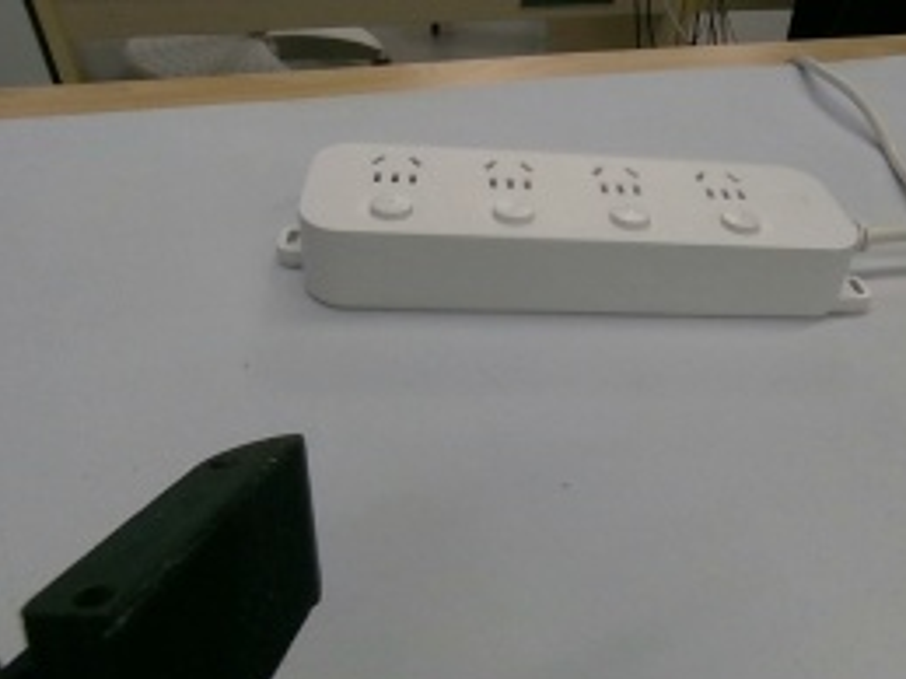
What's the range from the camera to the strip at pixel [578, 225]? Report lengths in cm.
27
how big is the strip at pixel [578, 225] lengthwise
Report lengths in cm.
20
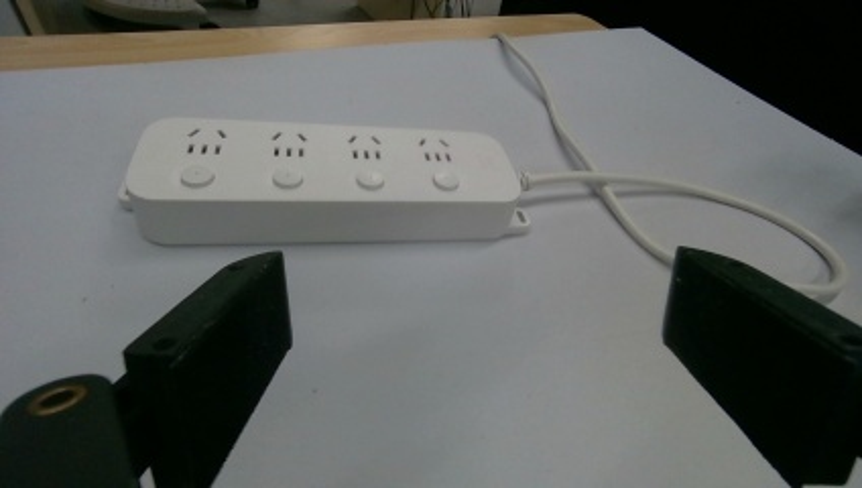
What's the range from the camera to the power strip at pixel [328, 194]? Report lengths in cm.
22
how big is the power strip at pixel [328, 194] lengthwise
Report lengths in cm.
20
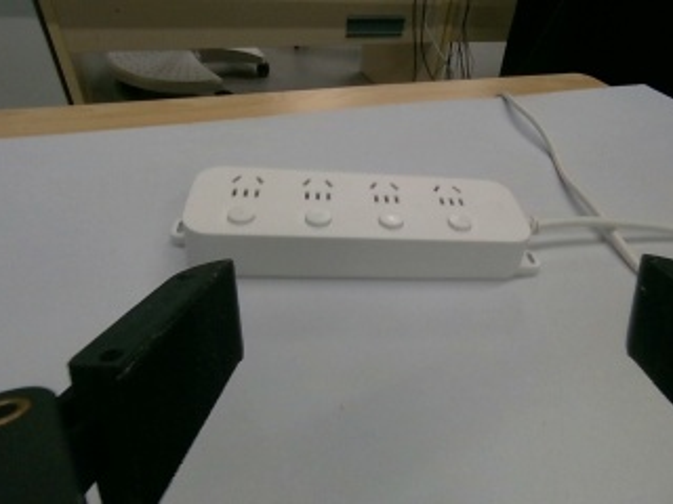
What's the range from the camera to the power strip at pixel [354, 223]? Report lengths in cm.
26
